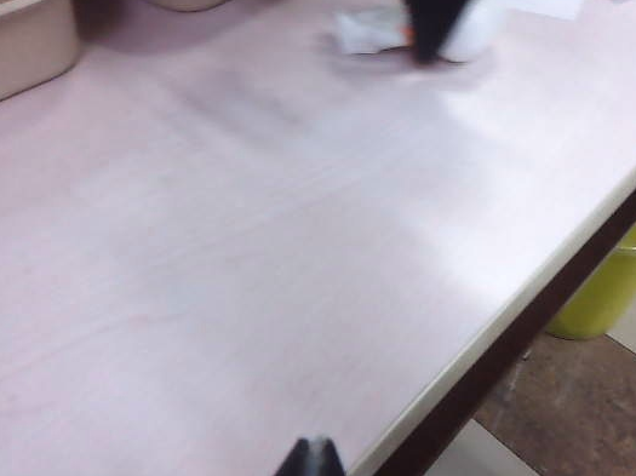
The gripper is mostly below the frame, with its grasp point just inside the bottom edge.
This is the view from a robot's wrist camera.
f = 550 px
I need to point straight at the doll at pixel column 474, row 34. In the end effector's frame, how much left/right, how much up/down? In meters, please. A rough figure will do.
Move the gripper 0.06 meters to the right and 0.03 meters up.
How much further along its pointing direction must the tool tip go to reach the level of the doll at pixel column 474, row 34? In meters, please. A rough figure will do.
About 0.23 meters along the axis.
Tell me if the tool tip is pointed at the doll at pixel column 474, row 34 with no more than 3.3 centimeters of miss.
nope
